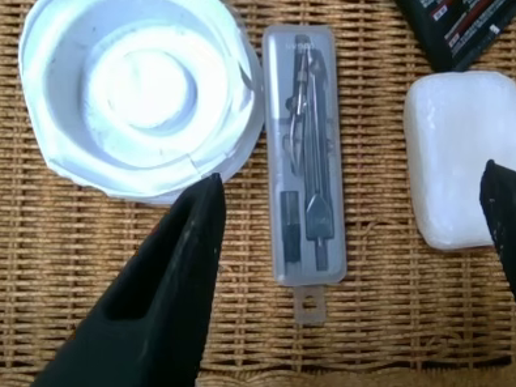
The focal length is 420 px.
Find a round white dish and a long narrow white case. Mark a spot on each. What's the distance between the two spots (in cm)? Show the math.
Round white dish: pixel (143, 84), depth ≈ 19.3 cm
Long narrow white case: pixel (305, 212), depth ≈ 19.8 cm
Offset in the image plane ≈ 9.5 cm
Depth offset = 19.8 − 19.3 = 0.5 cm
Straight-line distance = √(offset in the image plane² + depth offset²) = √(9.5² + 0.5²) = 9.5 cm
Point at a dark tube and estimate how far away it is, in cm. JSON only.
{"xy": [457, 1], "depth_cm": 21.6}
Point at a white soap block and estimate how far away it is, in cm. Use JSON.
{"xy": [470, 157], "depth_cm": 20.1}
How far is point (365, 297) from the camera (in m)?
0.220
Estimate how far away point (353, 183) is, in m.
0.223
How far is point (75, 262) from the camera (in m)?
0.209
